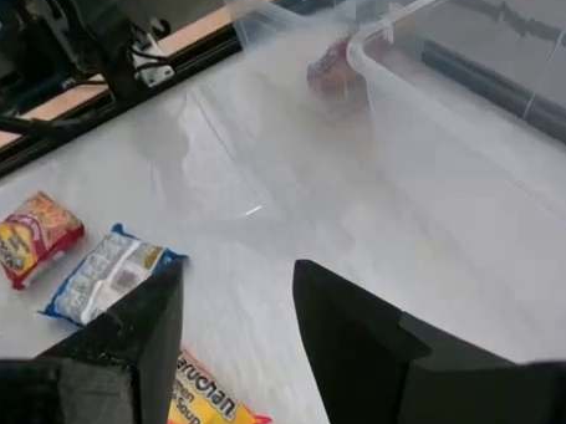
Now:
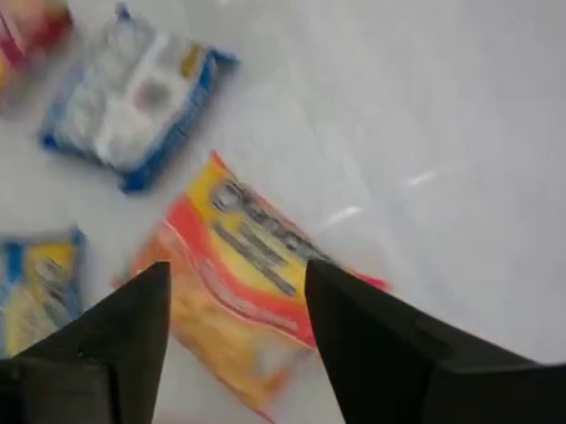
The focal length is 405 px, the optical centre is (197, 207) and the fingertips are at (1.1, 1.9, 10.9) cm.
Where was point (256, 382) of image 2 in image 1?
out of view
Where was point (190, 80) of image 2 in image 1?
[149, 269]
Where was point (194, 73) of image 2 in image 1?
[152, 266]
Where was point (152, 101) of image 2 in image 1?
[122, 283]
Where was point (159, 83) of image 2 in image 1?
[129, 272]
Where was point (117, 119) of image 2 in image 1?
[98, 295]
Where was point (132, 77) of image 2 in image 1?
[113, 267]
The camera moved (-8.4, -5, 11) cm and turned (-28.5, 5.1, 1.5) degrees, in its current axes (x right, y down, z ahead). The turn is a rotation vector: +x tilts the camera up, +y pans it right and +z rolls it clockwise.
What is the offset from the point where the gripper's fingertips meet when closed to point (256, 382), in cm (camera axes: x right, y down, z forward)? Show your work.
Match in image 1: out of view, so can't triangulate
Depth by eye ≈ 24.1 cm
Right of the camera = (x - centre x) * depth / focal length = (256 - 197) * 24.1 / 405 = 3.5 cm
Down from the camera = (y - centre y) * depth / focal length = (382 - 207) * 24.1 / 405 = 10.4 cm
From the fingertips = (right, down, depth) - fingertips = (3.5, 10.4, 24.1) - (1.1, 1.9, 10.9) = (2.4, 8.5, 13.2) cm
Between the fingers? no
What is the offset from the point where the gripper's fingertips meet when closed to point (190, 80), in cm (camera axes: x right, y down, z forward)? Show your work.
Match in image 1: (149, 269)
Lens distortion: small
Corrected for the turn = (149, 269) rotated by (28.5, -5.1, -1.5) degrees = (107, 62)
Parallax in x = 107 - 190 = -83 px
Pixels from centre = 107 - 197 = -90 px
Depth = (focal length * move right - pixels from centre * move ahead) / parallax = (405 * (-8.4) - (-90) * 11) / (-83) = (-3402 - (-990)) / (-83) = -2412 / (-83) = 29.1 cm
Right of the camera = (x - centre x) * depth / focal length = (190 - 197) * 29.1 / 405 = -0.5 cm
Down from the camera = (y - centre y) * depth / focal length = (80 - 207) * 29.1 / 405 = -9.1 cm
From the fingertips = (right, down, depth) - fingertips = (-0.5, -9.1, 29.1) - (1.1, 1.9, 10.9) = (-1.6, -11.0, 18.2) cm
Between the fingers? no
